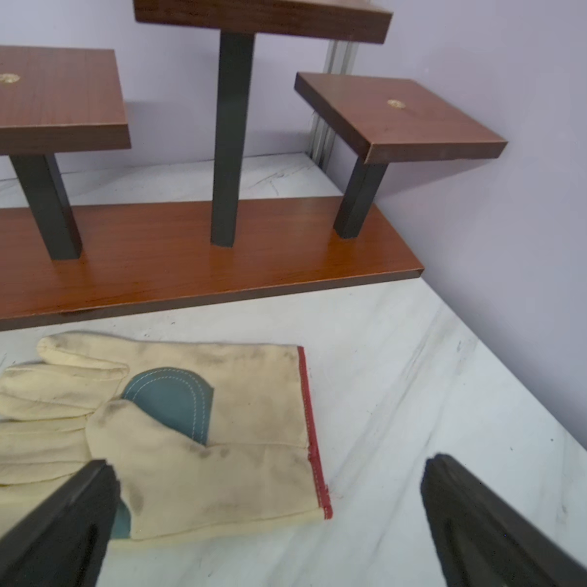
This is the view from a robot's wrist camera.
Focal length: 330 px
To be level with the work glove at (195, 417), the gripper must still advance 11.9 cm.
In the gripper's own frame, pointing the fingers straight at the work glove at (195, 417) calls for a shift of 5.5 cm to the left and 10.5 cm down.
